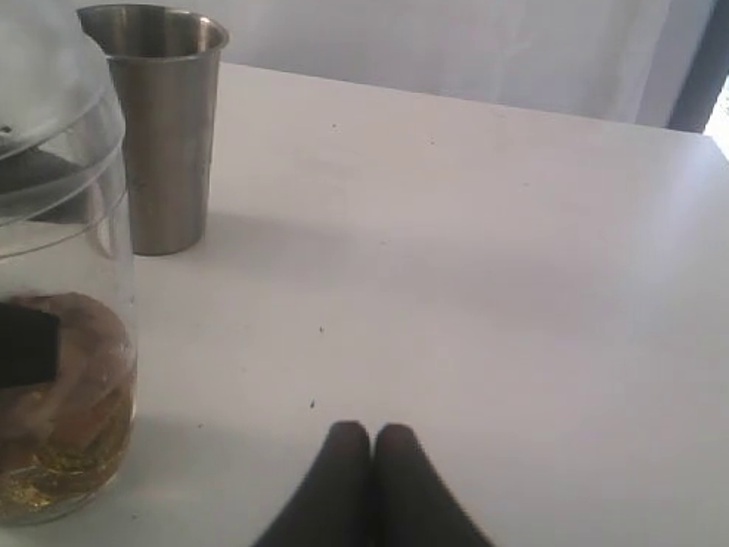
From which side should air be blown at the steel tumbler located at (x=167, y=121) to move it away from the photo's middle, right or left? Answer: Right.
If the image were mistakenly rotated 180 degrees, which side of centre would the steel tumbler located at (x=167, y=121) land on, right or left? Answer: Right.
